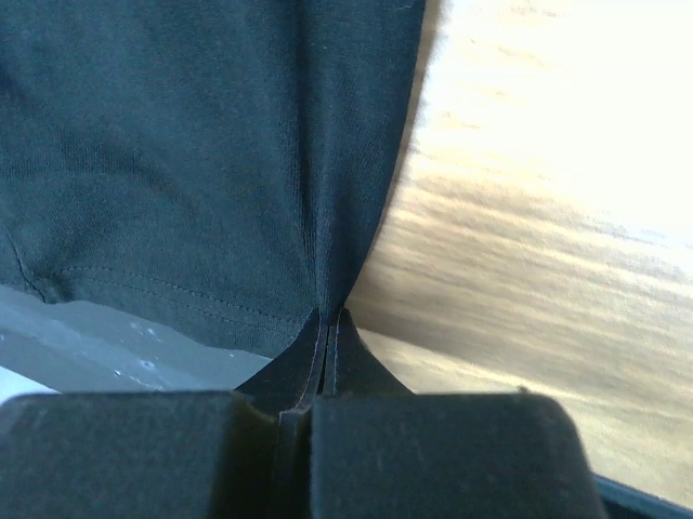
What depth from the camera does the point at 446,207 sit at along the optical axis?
0.114 m

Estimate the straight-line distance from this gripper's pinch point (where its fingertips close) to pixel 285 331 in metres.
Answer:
0.026

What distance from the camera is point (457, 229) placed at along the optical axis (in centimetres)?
11.7

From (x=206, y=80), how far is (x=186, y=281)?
8.3 cm

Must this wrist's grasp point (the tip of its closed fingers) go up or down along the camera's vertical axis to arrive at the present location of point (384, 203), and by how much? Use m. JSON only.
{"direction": "up", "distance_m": 0.036}

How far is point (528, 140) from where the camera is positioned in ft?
0.318

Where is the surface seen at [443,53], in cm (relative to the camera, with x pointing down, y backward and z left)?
(-4.6, -9.3, -2.1)

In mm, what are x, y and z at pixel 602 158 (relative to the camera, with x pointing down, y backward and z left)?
(-23, -94, -56)

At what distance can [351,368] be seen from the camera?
0.299 ft

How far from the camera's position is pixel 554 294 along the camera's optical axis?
118mm

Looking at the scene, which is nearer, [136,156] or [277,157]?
[277,157]

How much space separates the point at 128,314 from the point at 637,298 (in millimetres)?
207

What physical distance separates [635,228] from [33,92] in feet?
0.621

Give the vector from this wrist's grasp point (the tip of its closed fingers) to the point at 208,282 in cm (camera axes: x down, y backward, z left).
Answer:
(-1.1, -1.8, 5.0)

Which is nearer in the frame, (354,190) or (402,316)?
(354,190)

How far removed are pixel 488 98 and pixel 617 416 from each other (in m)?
0.109

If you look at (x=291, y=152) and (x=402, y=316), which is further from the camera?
(x=402, y=316)

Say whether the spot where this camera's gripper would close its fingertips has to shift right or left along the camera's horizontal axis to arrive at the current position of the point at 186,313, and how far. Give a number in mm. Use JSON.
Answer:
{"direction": "left", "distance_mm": 64}

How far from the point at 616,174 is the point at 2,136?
20.5 centimetres

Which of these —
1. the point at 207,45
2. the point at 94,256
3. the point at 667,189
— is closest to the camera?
the point at 667,189

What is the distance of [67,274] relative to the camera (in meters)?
0.198

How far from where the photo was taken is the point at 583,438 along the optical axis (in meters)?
0.145

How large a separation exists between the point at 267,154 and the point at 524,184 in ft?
0.233

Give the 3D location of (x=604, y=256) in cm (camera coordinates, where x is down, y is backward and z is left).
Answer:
(-0.1, -10.6, -6.4)

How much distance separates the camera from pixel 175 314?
187 mm

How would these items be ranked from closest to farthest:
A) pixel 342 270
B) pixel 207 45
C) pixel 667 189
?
1. pixel 667 189
2. pixel 207 45
3. pixel 342 270

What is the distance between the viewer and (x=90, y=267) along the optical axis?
190 millimetres
